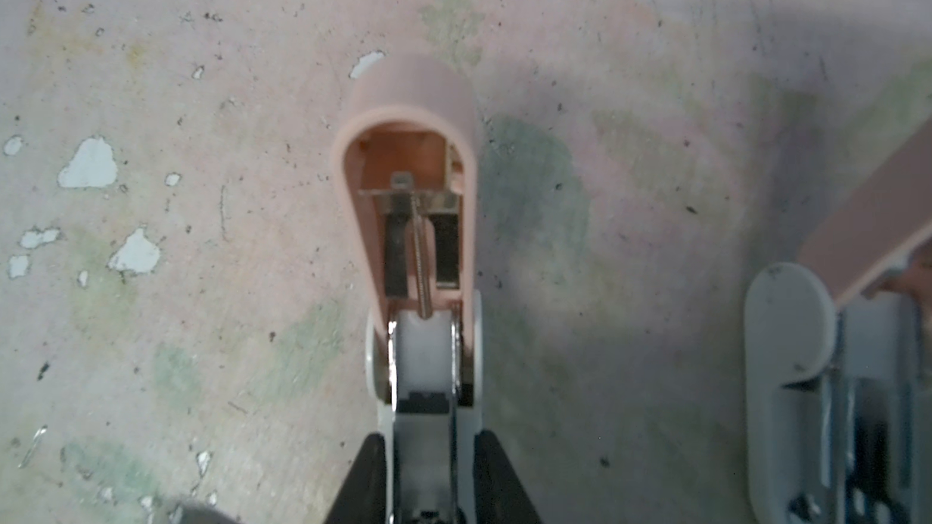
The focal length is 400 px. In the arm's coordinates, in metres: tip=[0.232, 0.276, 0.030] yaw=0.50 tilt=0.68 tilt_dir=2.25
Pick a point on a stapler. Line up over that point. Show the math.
Stapler: at (857, 339)
Where the gripper would land: (419, 454)
Gap right in the picture ≈ 0.099 m
Gap up in the picture ≈ 0.025 m
Picture right, in the arm's axes = (cos(yaw), sin(yaw)) = (cos(0.50), sin(0.50)) = (0.878, 0.479)
Picture up, in the arm's axes = (-sin(yaw), cos(yaw)) = (-0.479, 0.878)
Move = gap right * picture right + gap up * picture up = 0.099 * (0.878, 0.479) + 0.025 * (-0.479, 0.878) = (0.075, 0.069) m
Goal = tip + move = (0.232, 0.276) + (0.075, 0.069) = (0.307, 0.345) m
Distance to move = sqrt(0.075^2 + 0.069^2) = 0.102 m
Lined up before moving (within 0.02 m)? 0.102 >= 0.02, so no
